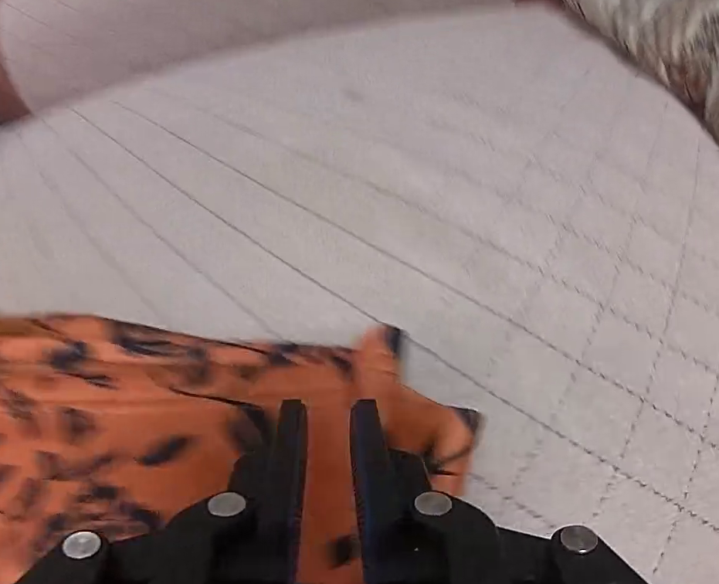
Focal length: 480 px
foreground pick, pixel 528,57 vs pixel 42,86 ... pixel 528,57
camera depth of pixel 701,211 ... 234mm
pixel 19,181 z distance from camera ... 362mm
lens-to-pixel 8,455 distance ... 169mm
